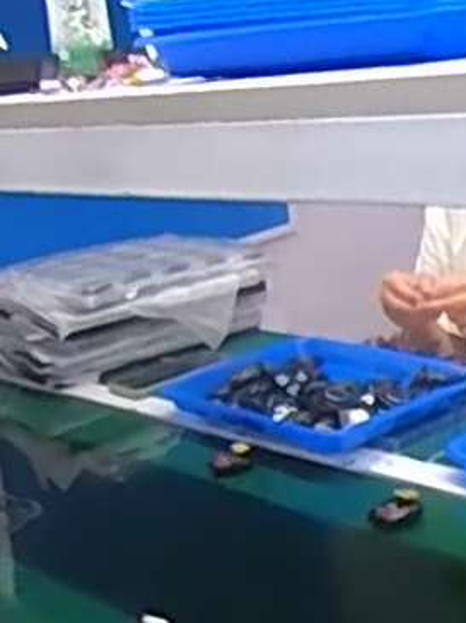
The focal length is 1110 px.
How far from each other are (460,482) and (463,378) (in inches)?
7.22

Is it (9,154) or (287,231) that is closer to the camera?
(9,154)

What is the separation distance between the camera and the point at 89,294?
1.472 metres

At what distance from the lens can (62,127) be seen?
59.9 centimetres

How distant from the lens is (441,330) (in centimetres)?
136.3

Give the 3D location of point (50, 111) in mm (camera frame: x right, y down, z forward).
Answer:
(-103, -113, 627)

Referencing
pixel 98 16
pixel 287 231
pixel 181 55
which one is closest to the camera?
pixel 181 55

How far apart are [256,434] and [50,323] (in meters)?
0.394

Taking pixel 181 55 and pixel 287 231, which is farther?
pixel 287 231

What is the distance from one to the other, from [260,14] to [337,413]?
2.065 ft

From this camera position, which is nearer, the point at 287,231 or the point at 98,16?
the point at 98,16

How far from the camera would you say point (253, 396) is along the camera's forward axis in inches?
49.88

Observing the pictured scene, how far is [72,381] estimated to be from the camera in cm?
146.9

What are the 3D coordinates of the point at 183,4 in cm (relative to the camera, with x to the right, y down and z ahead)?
(-2.8, -17.0, 60.4)

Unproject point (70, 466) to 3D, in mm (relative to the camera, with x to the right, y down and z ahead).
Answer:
(-215, 205, 1542)

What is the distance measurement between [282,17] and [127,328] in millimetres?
953

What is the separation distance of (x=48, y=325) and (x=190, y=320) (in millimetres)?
208

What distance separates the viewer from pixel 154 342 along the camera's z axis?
4.976ft

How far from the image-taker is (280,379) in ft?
4.164

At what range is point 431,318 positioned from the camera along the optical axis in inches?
51.95

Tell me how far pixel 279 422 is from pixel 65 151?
593 mm

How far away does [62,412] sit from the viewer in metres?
1.498

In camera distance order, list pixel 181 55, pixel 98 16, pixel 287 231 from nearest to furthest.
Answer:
pixel 181 55
pixel 98 16
pixel 287 231
